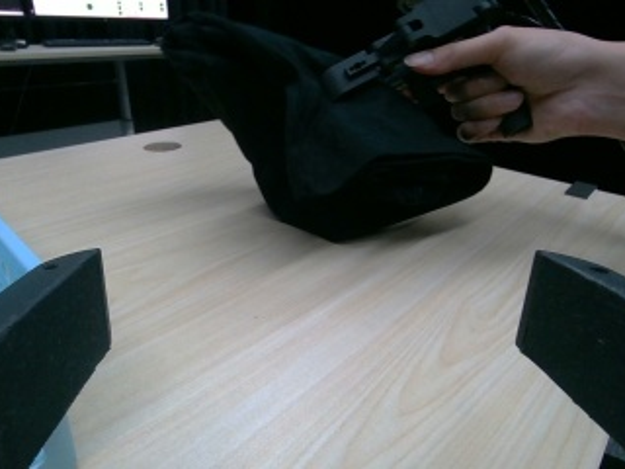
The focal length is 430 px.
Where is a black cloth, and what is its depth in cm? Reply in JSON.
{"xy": [360, 167], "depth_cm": 28.0}
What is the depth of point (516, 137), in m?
0.315
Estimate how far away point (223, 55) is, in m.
0.320
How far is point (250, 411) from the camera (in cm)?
19.1
